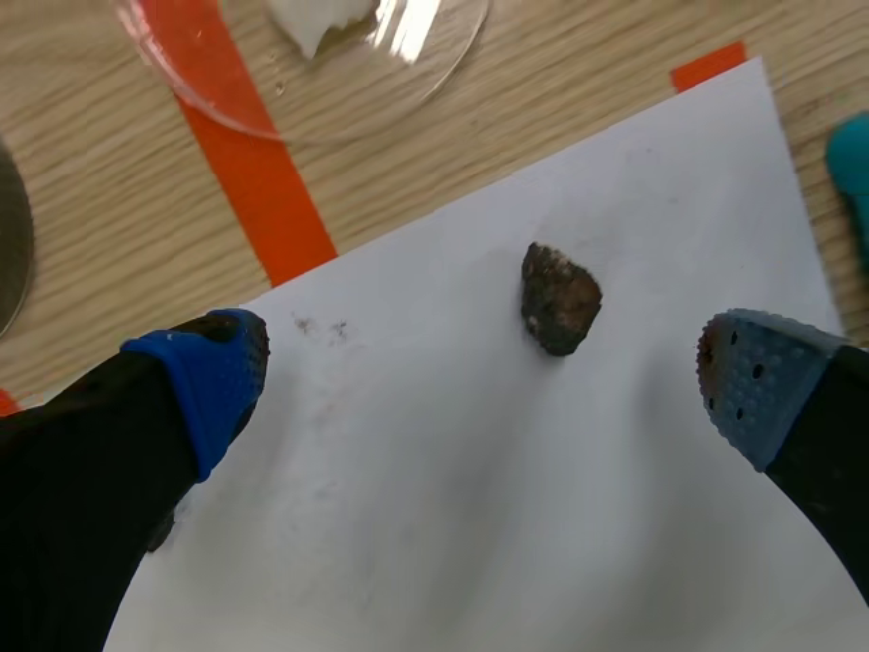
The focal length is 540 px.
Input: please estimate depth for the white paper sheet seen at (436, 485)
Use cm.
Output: 15.6 centimeters
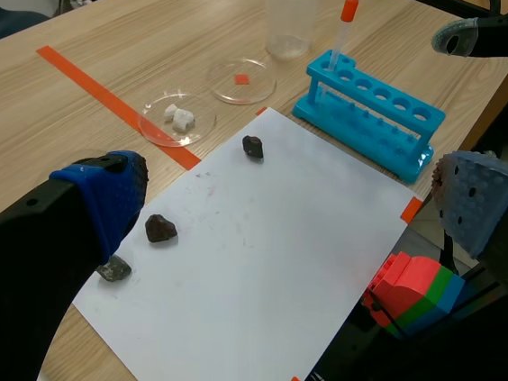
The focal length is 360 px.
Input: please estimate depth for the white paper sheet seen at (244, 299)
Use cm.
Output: 29.9 centimeters
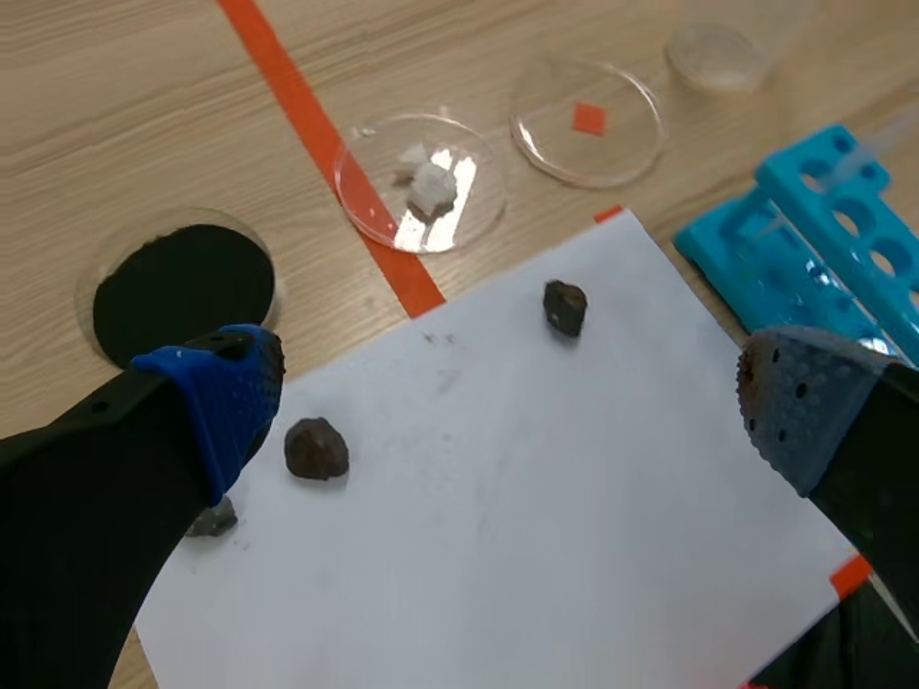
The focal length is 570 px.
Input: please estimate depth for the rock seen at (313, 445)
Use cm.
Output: 23.2 centimeters
